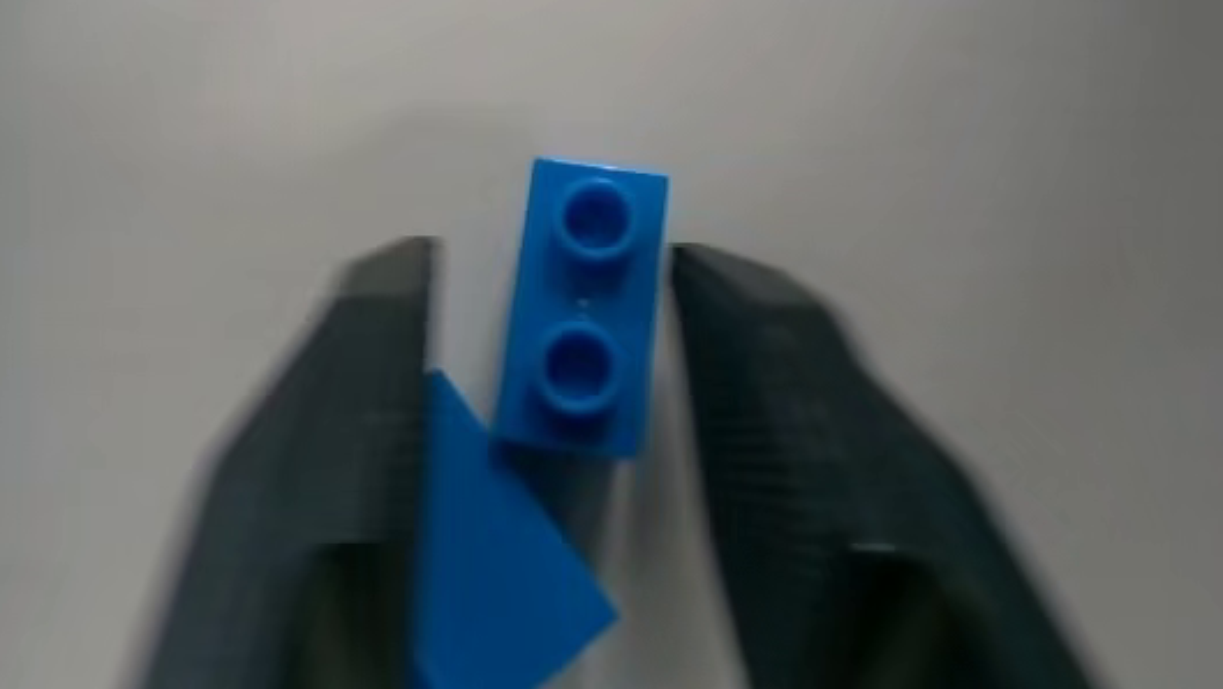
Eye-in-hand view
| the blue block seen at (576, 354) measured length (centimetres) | 3 |
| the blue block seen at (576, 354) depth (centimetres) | 11 |
